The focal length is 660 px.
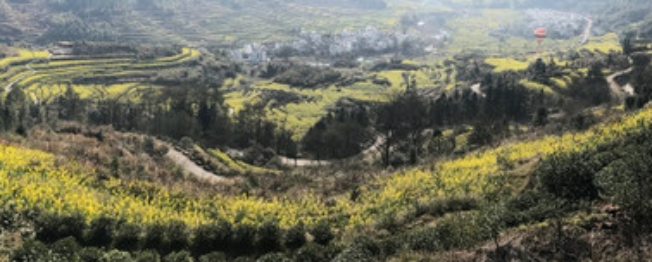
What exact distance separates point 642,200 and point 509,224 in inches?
174

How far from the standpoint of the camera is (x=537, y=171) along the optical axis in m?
21.8

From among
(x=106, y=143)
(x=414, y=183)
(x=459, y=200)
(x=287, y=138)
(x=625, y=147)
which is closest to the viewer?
(x=625, y=147)

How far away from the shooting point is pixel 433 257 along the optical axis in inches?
693

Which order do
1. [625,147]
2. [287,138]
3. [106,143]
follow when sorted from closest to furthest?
[625,147] → [106,143] → [287,138]

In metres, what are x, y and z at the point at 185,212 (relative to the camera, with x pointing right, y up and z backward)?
(-6.50, -3.70, -29.53)

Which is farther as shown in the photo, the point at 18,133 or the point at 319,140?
the point at 319,140

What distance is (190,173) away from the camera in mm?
49839

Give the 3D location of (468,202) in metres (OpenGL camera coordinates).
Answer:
(4.94, -2.55, -25.07)

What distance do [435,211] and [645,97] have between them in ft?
122

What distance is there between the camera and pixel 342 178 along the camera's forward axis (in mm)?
41973

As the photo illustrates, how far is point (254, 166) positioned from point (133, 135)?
1164 centimetres

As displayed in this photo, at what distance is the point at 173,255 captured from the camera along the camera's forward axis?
2273 centimetres

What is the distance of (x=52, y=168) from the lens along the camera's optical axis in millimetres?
34660

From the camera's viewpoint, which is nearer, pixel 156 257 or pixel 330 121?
pixel 156 257

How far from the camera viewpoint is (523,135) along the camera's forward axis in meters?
48.6

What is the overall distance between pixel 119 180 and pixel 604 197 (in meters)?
25.9

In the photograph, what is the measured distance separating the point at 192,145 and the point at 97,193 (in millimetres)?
30290

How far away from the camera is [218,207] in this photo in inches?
1203

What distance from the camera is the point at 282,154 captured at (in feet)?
231

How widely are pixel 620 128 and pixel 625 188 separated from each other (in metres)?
19.4

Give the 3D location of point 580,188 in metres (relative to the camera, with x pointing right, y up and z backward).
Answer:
(6.51, -1.48, -18.62)
